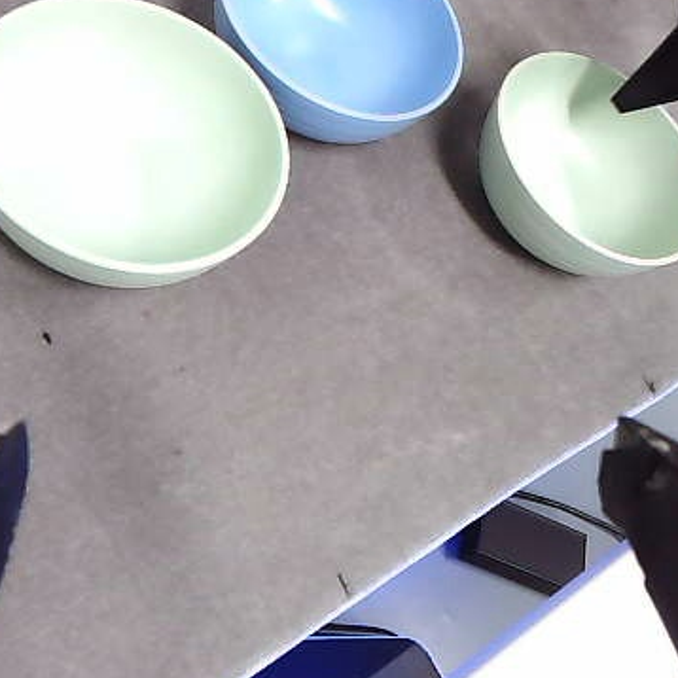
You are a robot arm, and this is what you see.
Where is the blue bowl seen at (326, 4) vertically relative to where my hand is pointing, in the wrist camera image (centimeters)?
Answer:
up: 4.5 cm
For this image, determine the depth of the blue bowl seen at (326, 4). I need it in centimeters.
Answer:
about 49.3 cm
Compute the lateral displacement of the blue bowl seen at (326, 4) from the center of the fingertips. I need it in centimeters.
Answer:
right: 0.3 cm
